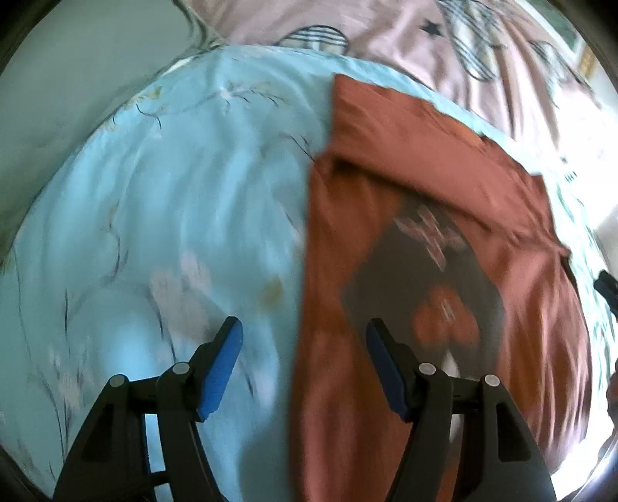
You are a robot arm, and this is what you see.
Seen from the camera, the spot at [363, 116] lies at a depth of 24 cm.
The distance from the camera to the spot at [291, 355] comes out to 12 cm.
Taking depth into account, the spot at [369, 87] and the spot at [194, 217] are 31 cm apart.
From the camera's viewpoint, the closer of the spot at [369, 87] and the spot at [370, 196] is the spot at [370, 196].
